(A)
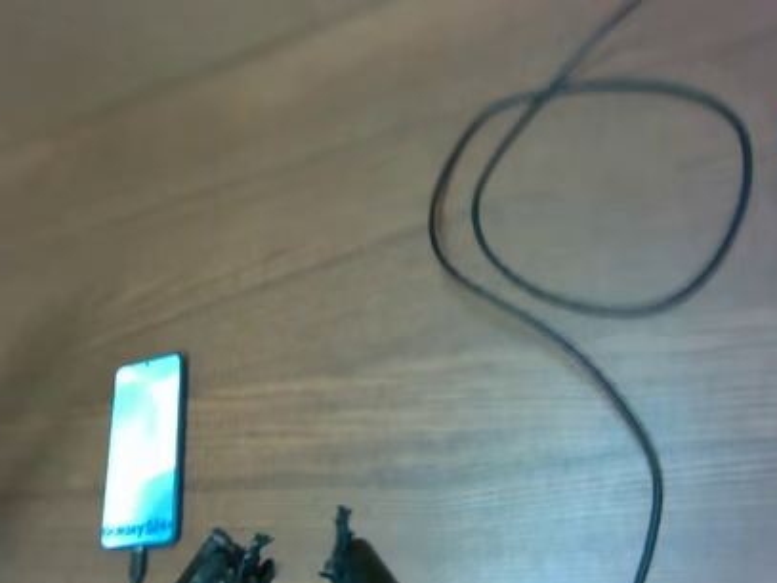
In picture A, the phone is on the left.
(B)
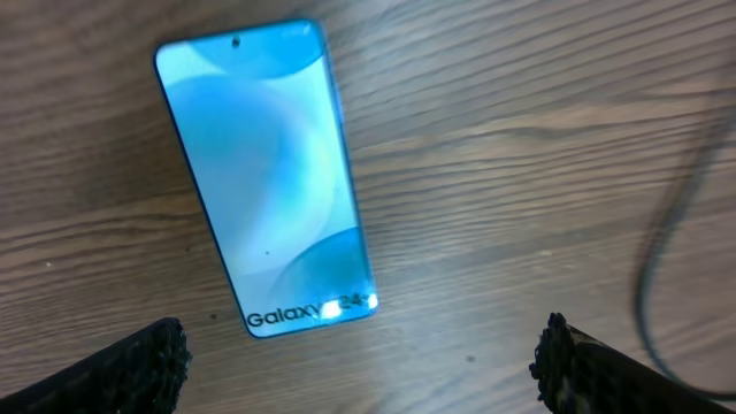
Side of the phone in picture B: left.
